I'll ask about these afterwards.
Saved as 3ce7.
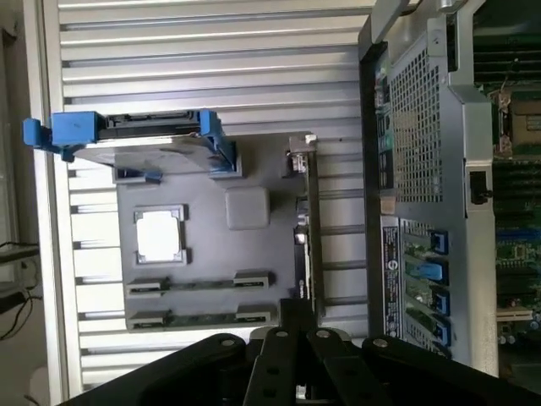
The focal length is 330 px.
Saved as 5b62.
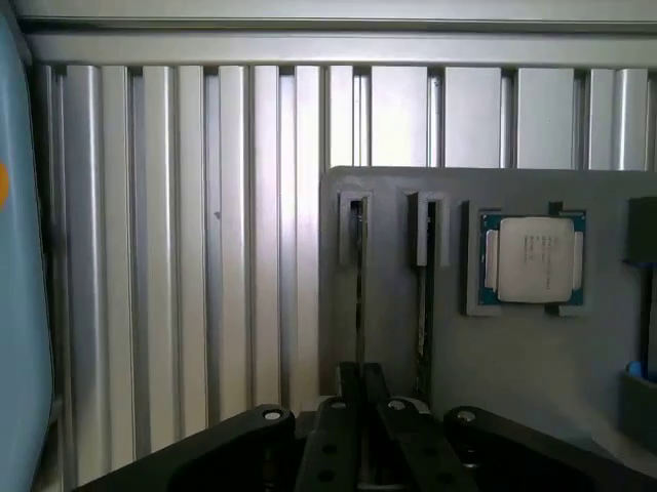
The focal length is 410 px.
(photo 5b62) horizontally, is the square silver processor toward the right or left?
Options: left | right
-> right
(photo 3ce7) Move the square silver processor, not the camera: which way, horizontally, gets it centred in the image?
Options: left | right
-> right
